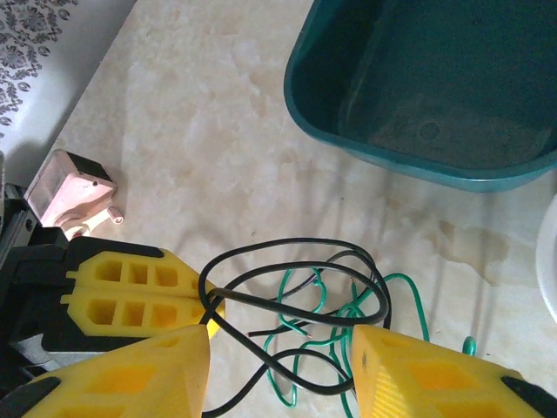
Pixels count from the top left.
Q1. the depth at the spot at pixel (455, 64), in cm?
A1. Roughly 22.6 centimeters from the viewpoint.

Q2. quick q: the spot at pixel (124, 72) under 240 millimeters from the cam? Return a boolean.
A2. false

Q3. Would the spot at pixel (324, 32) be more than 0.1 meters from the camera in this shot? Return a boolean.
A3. true

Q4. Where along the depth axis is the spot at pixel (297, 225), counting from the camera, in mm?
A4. About 263 millimeters.

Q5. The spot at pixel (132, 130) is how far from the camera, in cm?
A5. Roughly 40.3 centimeters.

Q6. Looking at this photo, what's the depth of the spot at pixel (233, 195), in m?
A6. Roughly 0.302 meters from the viewpoint.

